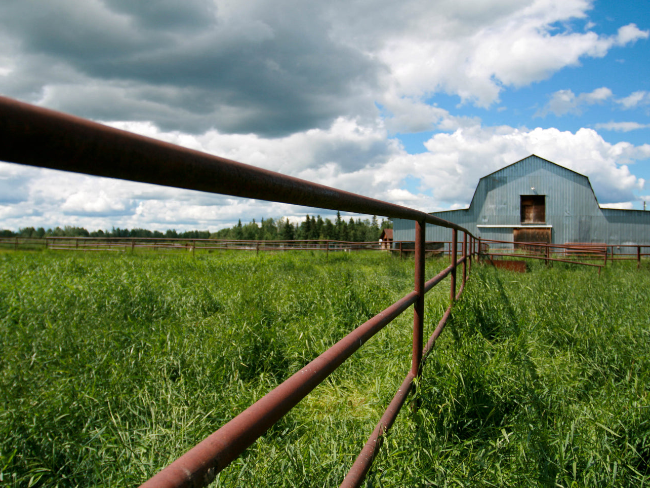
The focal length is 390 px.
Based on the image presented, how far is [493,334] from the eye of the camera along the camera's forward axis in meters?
3.49

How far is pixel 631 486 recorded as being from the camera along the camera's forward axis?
185cm

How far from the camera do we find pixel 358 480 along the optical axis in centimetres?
127

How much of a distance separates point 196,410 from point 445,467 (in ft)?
5.05

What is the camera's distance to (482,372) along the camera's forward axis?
243 cm

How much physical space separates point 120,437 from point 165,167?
2.28m

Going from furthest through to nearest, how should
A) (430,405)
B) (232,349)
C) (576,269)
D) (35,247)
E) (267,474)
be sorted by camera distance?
1. (35,247)
2. (576,269)
3. (232,349)
4. (430,405)
5. (267,474)

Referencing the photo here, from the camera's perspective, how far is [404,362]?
2.68 m

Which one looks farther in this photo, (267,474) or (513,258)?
(513,258)

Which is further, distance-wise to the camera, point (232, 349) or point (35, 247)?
point (35, 247)

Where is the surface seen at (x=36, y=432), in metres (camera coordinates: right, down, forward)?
(-1.70, 1.11, 2.28)

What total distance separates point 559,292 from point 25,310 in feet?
23.2

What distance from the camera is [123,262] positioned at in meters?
10.1

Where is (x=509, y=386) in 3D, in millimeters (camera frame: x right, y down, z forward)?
(1153, 893, 2435)

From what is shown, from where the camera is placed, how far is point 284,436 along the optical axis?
2.24m

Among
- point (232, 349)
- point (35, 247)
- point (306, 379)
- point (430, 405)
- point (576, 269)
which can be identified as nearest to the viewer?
point (306, 379)

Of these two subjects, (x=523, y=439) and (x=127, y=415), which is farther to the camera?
(x=127, y=415)

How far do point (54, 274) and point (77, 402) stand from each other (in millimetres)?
6523

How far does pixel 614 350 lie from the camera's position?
3.30 m

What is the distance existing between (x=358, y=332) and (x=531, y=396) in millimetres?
1736

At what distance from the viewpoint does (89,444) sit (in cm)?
228

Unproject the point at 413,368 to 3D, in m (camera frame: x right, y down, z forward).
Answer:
(0.48, 0.67, 2.08)

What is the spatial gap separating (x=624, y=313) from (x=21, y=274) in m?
10.6
